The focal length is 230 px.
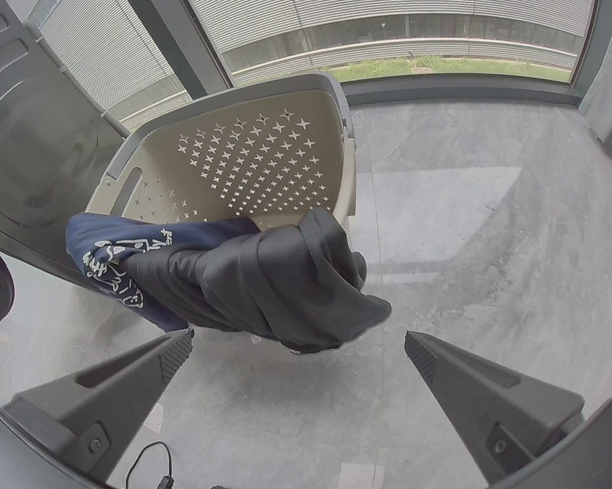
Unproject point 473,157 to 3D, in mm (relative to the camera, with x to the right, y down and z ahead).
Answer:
(469, -229, 529)

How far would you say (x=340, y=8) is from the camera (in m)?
0.462

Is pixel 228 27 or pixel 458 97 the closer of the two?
pixel 228 27

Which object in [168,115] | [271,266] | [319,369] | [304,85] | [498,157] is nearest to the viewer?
[271,266]

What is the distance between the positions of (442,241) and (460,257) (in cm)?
5.3

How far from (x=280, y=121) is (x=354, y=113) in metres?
0.511

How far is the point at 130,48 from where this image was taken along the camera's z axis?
0.513 metres

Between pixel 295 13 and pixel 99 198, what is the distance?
71.7cm

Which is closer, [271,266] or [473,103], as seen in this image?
[271,266]

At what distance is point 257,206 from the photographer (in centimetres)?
55.0

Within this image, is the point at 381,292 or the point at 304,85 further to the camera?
the point at 381,292

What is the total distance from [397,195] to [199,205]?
47.6 centimetres

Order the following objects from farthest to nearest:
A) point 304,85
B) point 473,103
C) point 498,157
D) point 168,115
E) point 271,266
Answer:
point 473,103 > point 498,157 > point 168,115 > point 304,85 > point 271,266

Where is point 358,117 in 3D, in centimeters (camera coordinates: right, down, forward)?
(18.2, -41.9, 69.0)

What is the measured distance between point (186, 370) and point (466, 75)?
1.259 meters

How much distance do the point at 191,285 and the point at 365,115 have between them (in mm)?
736

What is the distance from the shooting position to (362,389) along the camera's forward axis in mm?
398

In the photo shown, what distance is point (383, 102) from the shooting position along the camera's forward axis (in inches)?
27.08

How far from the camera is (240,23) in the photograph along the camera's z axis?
50.1cm

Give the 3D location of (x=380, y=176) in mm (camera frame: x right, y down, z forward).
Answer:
(198, -175, 577)

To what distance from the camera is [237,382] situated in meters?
0.451

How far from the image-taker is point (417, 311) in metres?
0.430

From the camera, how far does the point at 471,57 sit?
0.539m
